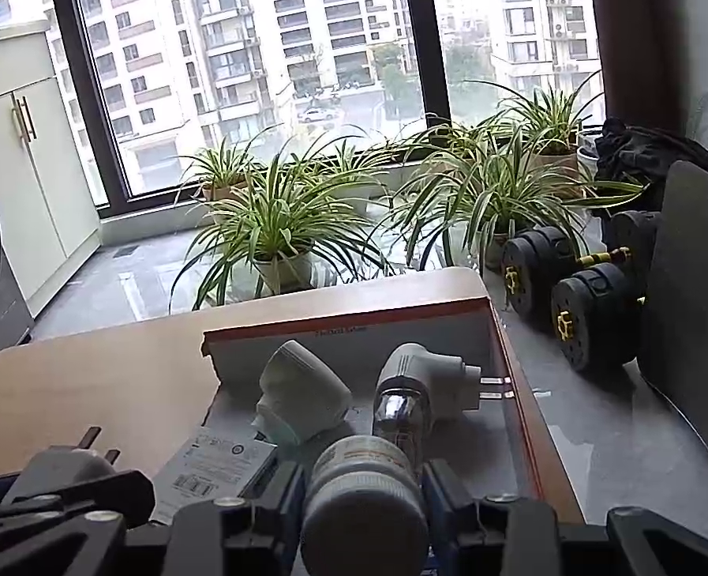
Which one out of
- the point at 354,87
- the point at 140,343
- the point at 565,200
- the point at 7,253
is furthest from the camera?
the point at 354,87

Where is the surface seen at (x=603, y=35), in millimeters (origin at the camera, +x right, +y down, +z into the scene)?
(718, -749, 1502)

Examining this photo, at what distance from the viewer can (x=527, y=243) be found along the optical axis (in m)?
1.11

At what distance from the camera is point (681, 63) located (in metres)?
1.43

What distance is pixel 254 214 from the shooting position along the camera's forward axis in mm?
1344

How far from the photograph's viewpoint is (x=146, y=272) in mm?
1786

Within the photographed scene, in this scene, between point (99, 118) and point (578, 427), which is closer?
point (578, 427)

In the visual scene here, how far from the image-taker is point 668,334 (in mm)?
856

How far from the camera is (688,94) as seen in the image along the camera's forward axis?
56.11 inches

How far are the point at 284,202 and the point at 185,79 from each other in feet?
2.86

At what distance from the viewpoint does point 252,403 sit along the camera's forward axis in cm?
44.4

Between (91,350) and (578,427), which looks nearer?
(91,350)

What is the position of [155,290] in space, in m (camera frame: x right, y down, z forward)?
(-0.575, 0.001, 1.645)

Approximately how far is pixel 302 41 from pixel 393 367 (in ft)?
5.67

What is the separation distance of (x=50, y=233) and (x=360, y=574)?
1888 millimetres

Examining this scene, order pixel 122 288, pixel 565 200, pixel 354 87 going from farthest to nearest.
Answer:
1. pixel 354 87
2. pixel 122 288
3. pixel 565 200

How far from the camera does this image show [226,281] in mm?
1322

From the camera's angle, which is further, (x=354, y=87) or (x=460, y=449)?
(x=354, y=87)

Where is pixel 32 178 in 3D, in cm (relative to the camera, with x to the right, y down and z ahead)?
(-100.3, -36.1, 163.8)

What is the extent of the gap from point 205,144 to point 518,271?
1.31m

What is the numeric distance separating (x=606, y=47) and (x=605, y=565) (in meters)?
1.76

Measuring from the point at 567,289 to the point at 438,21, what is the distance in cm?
121.1

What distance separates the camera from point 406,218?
51.76 inches
